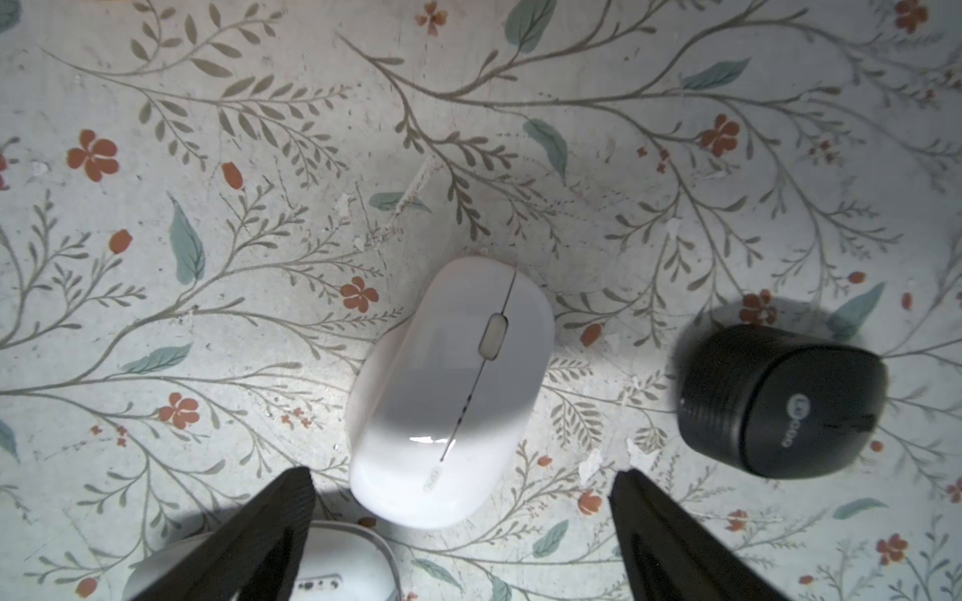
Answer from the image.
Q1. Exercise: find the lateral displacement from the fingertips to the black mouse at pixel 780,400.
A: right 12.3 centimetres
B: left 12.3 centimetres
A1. A: right 12.3 centimetres

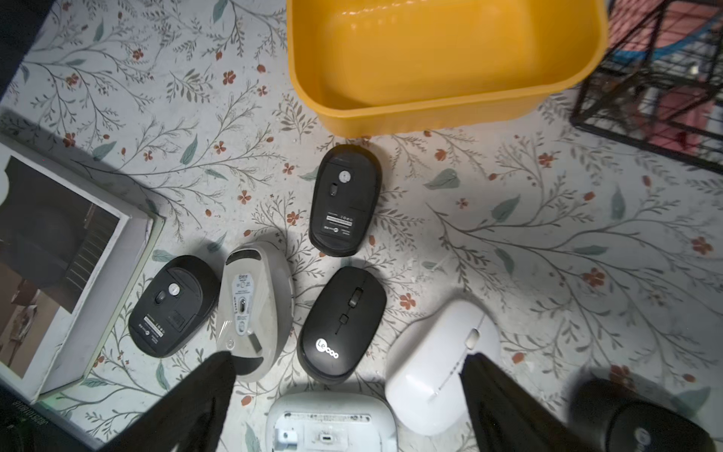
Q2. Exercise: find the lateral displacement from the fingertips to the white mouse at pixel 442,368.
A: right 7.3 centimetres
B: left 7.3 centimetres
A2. A: right 7.3 centimetres

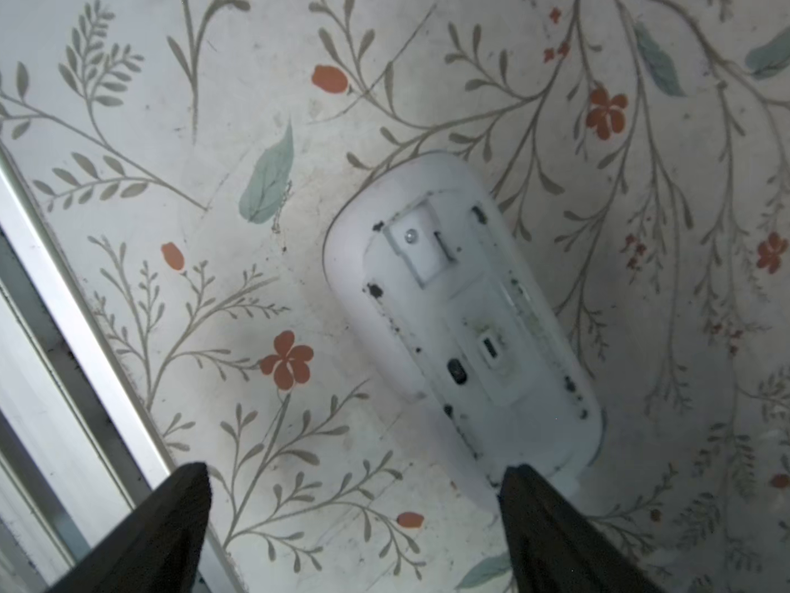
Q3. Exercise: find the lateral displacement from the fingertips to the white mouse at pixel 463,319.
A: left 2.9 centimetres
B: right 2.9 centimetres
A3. B: right 2.9 centimetres

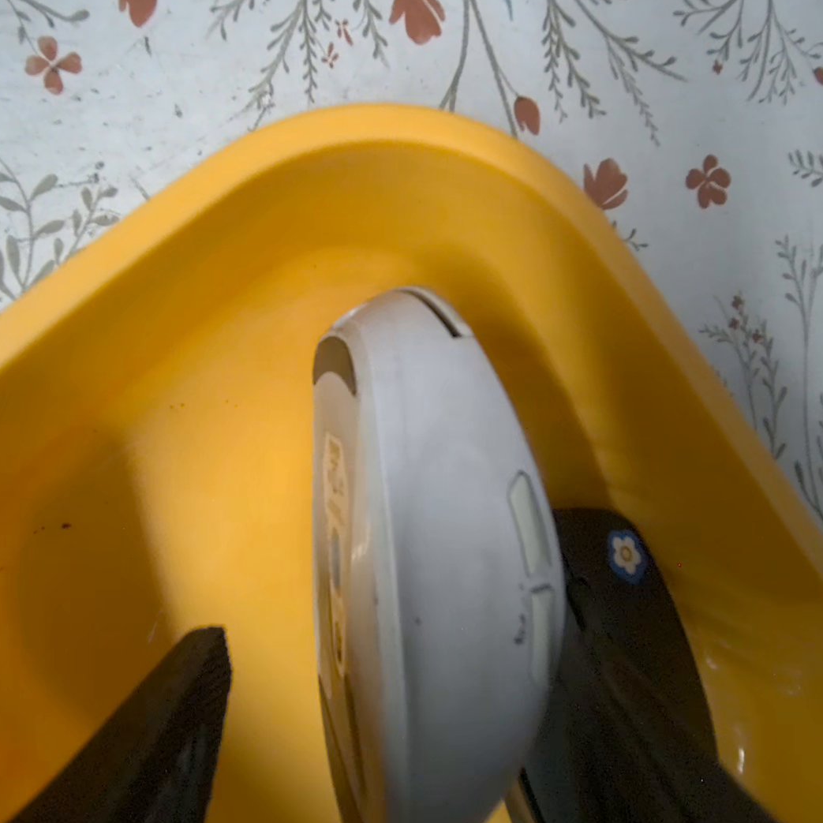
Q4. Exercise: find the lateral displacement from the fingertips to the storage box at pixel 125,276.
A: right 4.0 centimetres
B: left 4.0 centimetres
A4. B: left 4.0 centimetres

